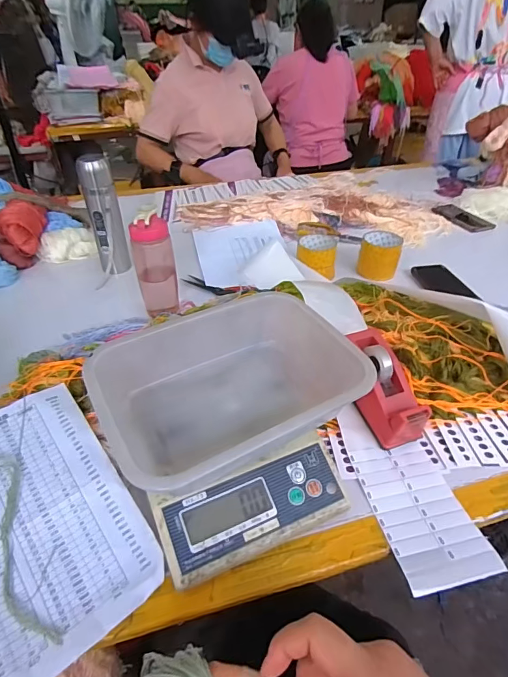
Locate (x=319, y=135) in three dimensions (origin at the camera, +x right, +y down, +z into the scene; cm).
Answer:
(31.1, -96.8, 198.7)

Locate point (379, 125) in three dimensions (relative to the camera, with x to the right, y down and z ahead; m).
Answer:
(0.722, -1.228, 2.404)

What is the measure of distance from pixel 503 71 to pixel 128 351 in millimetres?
2153

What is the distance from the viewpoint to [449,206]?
1.170 metres

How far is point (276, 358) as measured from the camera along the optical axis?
556 mm

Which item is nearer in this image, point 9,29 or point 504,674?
point 504,674

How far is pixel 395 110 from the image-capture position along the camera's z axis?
2398 millimetres

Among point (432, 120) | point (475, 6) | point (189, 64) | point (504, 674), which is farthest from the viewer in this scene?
point (432, 120)

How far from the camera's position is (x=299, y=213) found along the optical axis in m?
1.098

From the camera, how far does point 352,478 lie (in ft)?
1.677

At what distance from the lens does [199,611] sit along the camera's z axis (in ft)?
1.322

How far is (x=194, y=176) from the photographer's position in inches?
56.88

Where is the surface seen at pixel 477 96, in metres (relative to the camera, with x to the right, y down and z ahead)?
(0.987, -1.073, 1.848)

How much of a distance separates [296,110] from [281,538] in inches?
80.04

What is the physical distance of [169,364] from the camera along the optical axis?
1.682ft

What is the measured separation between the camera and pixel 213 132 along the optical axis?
4.618ft

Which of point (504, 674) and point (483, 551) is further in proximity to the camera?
point (504, 674)

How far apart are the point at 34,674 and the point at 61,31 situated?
2693mm

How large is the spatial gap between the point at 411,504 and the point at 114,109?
2.216 m

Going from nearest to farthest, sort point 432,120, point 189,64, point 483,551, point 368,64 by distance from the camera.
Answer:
1. point 483,551
2. point 189,64
3. point 432,120
4. point 368,64

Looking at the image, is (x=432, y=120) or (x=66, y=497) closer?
(x=66, y=497)

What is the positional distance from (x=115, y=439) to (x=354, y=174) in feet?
4.293

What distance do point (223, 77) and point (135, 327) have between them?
1112 millimetres
